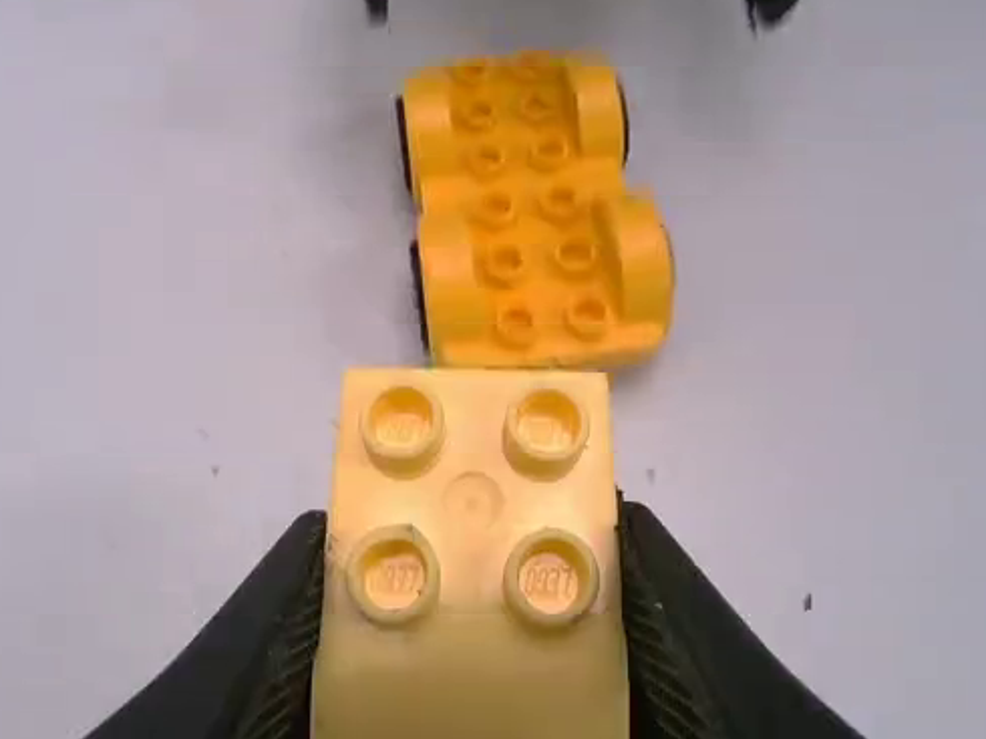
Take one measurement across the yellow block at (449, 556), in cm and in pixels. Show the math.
Physical size ~ 3.1 cm
Edges: (329, 556), (616, 556)
Size in pixels = 616 - 329 = 287 px
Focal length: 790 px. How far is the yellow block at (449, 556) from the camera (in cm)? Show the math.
Distance from the camera = focal length * physical size / size in pixels = 790 * 3.1 / 287 = 8.5 cm
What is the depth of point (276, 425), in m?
0.185
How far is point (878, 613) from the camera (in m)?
0.160
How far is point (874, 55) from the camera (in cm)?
25.0
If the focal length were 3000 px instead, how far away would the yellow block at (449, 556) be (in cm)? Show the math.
Distance from the camera = focal length * physical size / size in pixels = 3000 * 3.1 / 287 = 32.4 cm
